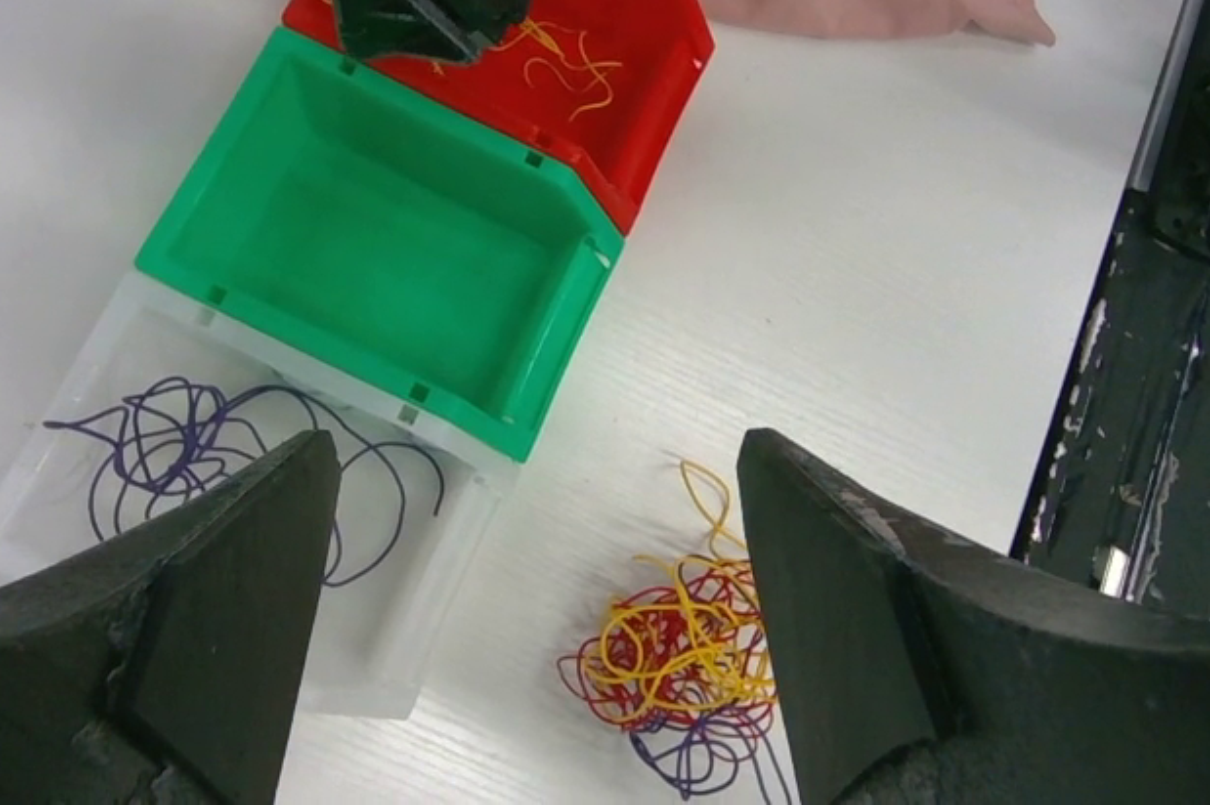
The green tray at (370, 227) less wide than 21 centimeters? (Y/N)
Y
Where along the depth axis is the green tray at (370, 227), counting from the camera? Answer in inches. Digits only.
16.7
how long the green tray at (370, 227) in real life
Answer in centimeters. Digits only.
17.9
